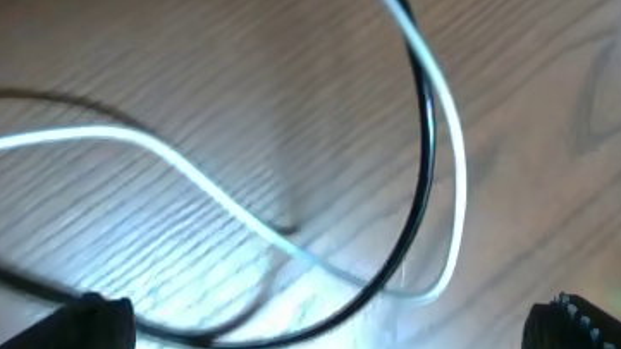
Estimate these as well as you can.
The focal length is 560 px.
> Let me know the depth of the spot at pixel (537, 263). (in centimeters)
28.3 centimeters
> How far does the camera sit from the spot at pixel (594, 220)? (in centimeters)
29.3 centimeters
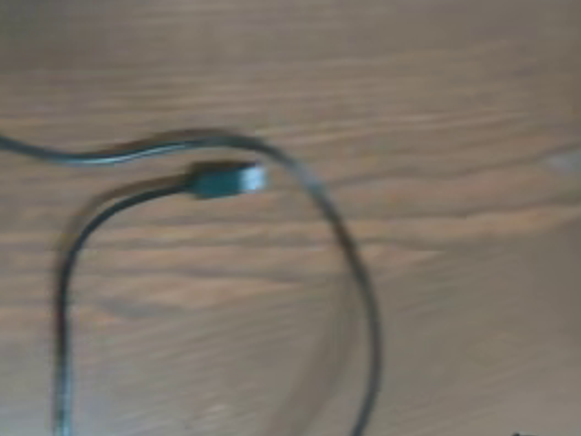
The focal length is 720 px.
> Let me know the depth of the spot at pixel (40, 51). (in centimeters)
35.9 centimeters
> How far does the camera sit from the spot at pixel (520, 271)? (in centimeters)
46.2 centimeters
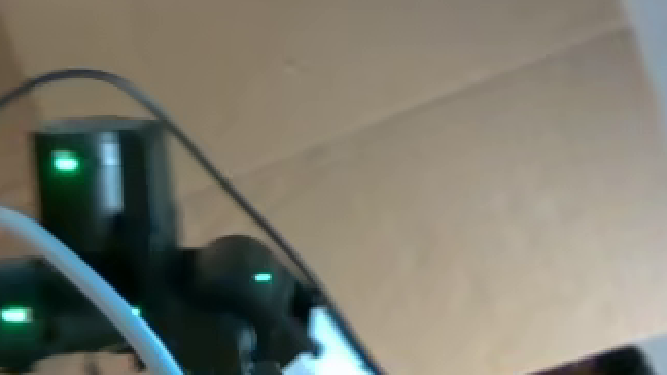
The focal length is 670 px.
> Let me know the depth of the spot at pixel (87, 347). (in centimeters)
33.6 centimeters
> How far does the camera sit from the spot at pixel (585, 29)? (in centimeters)
88.6 centimeters
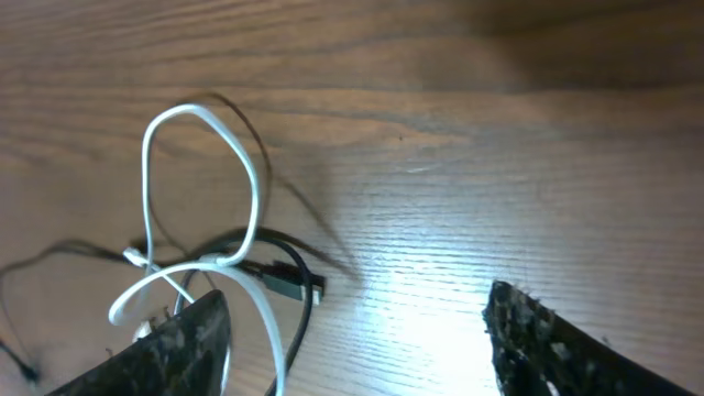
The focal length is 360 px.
> Let me know the depth of the spot at pixel (134, 76). (in centimeters)
24.7 centimeters
> How far does the camera sit from the spot at pixel (351, 152)? (in centimeters)
19.4 centimeters
